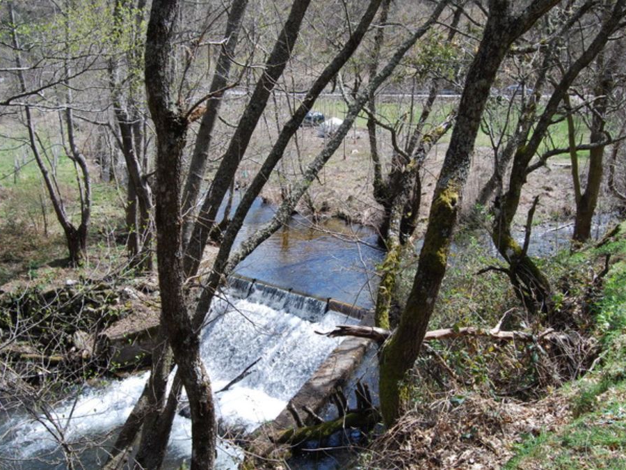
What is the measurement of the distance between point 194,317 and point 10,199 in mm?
13706

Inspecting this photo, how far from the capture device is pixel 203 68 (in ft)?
31.1

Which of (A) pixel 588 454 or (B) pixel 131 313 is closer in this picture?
(A) pixel 588 454

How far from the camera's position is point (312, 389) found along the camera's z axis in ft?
26.5

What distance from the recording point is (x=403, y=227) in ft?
47.7

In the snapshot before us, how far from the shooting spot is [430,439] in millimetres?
5085

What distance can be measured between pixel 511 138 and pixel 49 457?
8.28m

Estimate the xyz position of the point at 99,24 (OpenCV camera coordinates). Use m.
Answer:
(-3.20, -3.16, 8.41)

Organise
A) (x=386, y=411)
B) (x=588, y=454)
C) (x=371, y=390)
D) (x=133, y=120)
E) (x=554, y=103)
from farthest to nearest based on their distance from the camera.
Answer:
1. (x=133, y=120)
2. (x=371, y=390)
3. (x=554, y=103)
4. (x=386, y=411)
5. (x=588, y=454)

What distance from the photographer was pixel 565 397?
5085 mm

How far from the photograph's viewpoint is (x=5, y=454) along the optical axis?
7.15 meters

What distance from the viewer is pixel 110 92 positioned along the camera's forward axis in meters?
10.2

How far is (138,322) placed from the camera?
37.1 feet

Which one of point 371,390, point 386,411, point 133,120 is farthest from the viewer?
point 133,120

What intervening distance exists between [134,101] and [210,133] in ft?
16.5

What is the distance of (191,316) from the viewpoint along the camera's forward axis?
17.2ft

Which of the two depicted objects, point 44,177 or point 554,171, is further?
point 554,171

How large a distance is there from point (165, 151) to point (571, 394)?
4.09 m

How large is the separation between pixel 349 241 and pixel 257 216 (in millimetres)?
11815

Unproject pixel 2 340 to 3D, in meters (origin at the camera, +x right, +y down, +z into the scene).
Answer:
(-5.67, 1.92, 10.21)

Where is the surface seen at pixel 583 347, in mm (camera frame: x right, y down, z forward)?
(2825, 1175, 5896)

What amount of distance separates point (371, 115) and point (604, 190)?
10304mm

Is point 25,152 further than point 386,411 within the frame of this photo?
Yes
